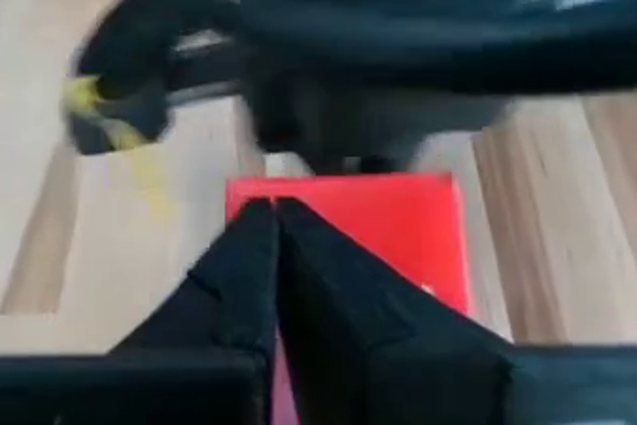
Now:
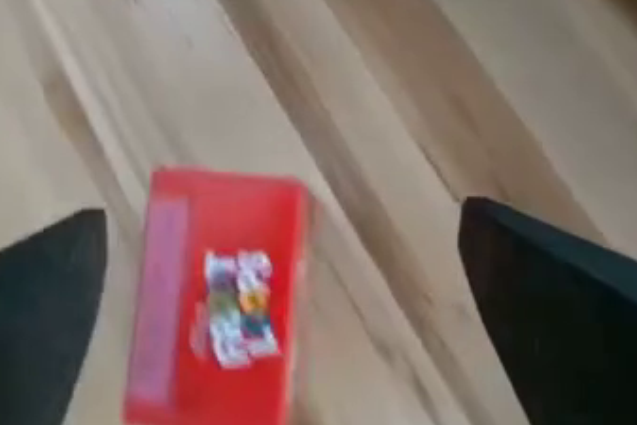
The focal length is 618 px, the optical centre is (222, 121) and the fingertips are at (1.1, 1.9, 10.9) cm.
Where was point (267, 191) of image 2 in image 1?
[411, 185]
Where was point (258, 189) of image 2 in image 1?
[401, 183]
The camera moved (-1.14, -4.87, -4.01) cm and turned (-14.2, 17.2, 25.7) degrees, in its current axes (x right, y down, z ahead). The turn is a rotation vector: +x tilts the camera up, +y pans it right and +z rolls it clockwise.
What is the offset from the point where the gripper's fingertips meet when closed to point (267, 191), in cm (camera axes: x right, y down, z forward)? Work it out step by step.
Match in image 1: (411, 185)
Lens distortion: small
Corrected for the turn = (411, 185) rotated by (14.2, -17.2, -25.7) degrees = (201, -10)
Parallax in y = -10 − 191 = -201 px
Pixels from centre = -10 − 121 = -131 px
Depth = (focal length × move down − pixels from centre × move ahead) / parallax = (618 × (-4.87) − (-131) × (-4.01)) / (-201) = (-3009.66 − 525.31) / (-201) = -3534.97 / (-201) = 17.6 cm
Right of the camera = (x − centre x) × depth / focal length = (267 − 222) × 17.6 / 618 = 1.3 cm
Down from the camera = (y − centre y) × depth / focal length = (191 − 121) × 17.6 / 618 = 2.0 cm
Offset = (right, down, depth) − fingertips = (1.3, 2.0, 17.6) − (1.1, 1.9, 10.9) = (0.2, 0.1, 6.7) cm
If I closed now, would that point be between the fingertips? no
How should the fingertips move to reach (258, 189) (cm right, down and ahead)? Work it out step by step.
Match in image 1: (401, 183)
Lens distortion: small
Corrected for the turn = (401, 183) rotated by (14.2, -17.2, -25.7) degrees = (192, -8)
Parallax in y = -8 − 189 = -197 px
Pixels from centre = -8 − 121 = -129 px
Depth = (focal length × move down − pixels from centre × move ahead) / parallax = (618 × (-4.87) − (-129) × (-4.01)) / (-197) = (-3009.66 − 517.29) / (-197) = -3526.95 / (-197) = 17.9 cm
Right of the camera = (x − centre x) × depth / focal length = (258 − 222) × 17.9 / 618 = 1.0 cm
Down from the camera = (y − centre y) × depth / focal length = (189 − 121) × 17.9 / 618 = 2.0 cm
Offset = (right, down, depth) − fingertips = (1.0, 2.0, 17.9) − (1.1, 1.9, 10.9) = (-0.1, 0.1, 7.0) cm
If I closed now, would that point be between the fingertips? no
